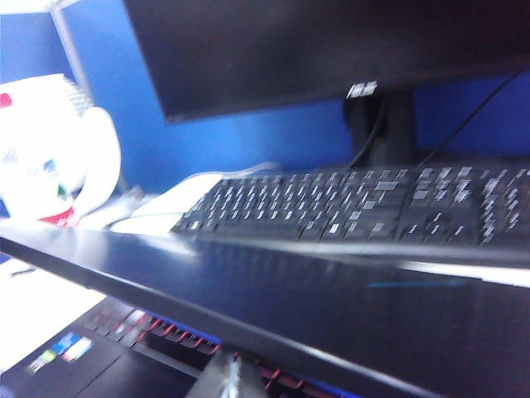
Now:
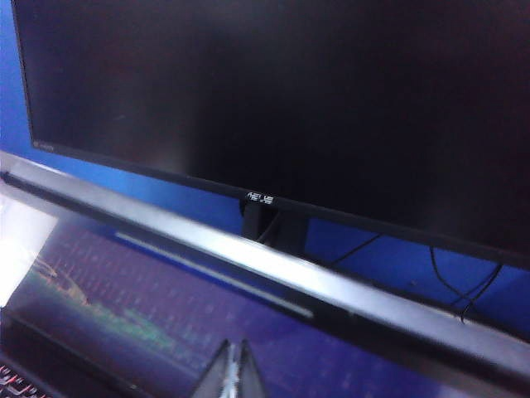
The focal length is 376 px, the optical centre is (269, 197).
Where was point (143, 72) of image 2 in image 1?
[236, 19]
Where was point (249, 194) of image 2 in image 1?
[351, 90]
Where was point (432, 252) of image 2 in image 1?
out of view
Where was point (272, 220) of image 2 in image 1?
[378, 116]
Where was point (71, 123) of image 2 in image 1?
[192, 90]
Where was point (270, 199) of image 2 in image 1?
[372, 85]
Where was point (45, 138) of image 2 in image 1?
[175, 112]
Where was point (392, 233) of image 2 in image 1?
[498, 70]
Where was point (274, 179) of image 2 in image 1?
[370, 65]
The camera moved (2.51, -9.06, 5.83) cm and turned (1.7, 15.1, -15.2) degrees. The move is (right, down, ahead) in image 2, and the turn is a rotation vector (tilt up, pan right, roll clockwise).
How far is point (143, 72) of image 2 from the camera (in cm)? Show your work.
Same point in image 1: (236, 19)
Lens distortion: small
Without the rotation = (236, 19) rotated by (-1.7, -15.1, 15.2) degrees = (183, 9)
Shift in y = 9 − 72 = -63 px
Pixels from centre = 9 − 197 = -188 px
Depth = (focal length × move down − pixels from centre × move ahead) / shift = (376 × (-9.06) − (-188) × 5.83) / (-63) = (-3406.56 − (-1096.04)) / (-63) = -2310.52 / (-63) = 36.7 cm
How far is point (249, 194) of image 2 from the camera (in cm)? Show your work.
Same point in image 1: (351, 90)
Lens distortion: small
Without the rotation = (351, 90) rotated by (-1.7, -15.1, 15.2) degrees = (274, 116)
Shift in y = 116 − 194 = -78 px
Pixels from centre = 116 − 197 = -81 px
Depth = (focal length × move down − pixels from centre × move ahead) / shift = (376 × (-9.06) − (-81) × 5.83) / (-78) = (-3406.56 − (-472.23)) / (-78) = -2934.33 / (-78) = 37.6 cm
